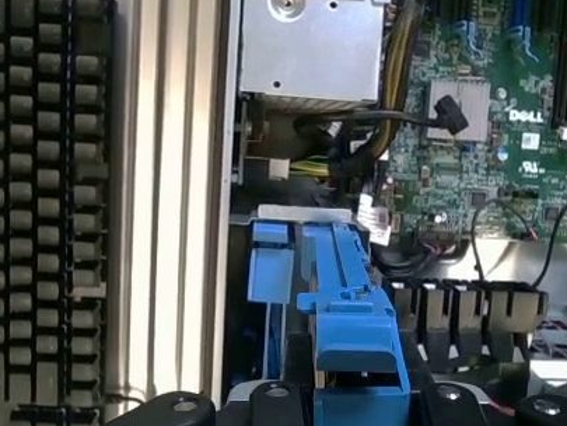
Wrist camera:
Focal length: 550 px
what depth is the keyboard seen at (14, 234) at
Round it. 38 cm
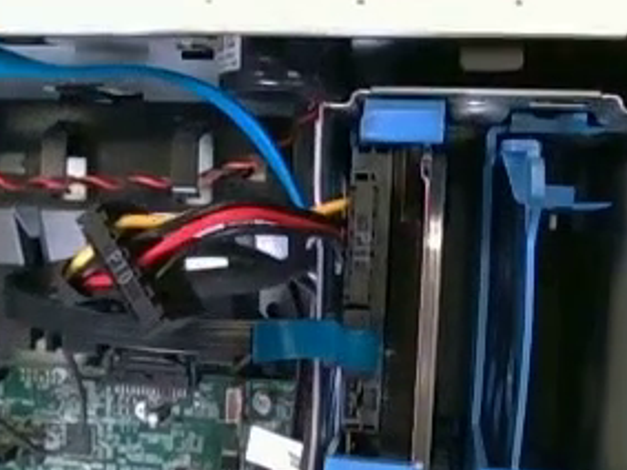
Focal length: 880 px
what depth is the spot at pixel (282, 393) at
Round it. 32 cm
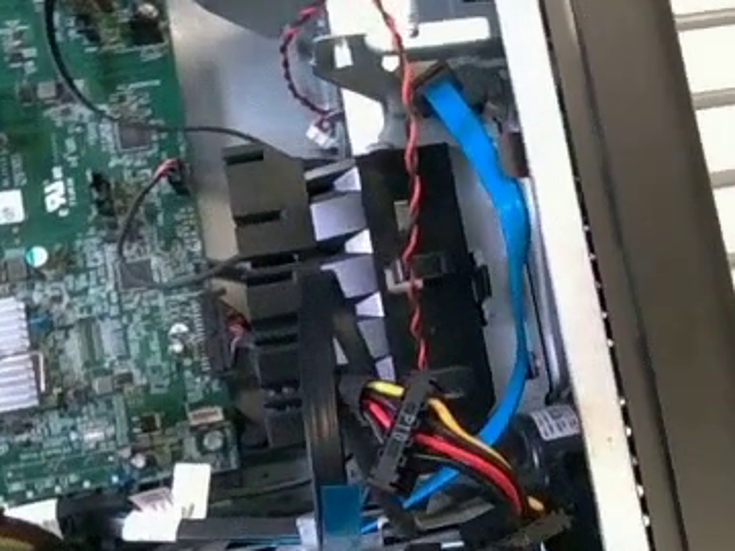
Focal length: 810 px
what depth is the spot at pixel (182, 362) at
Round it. 33 cm
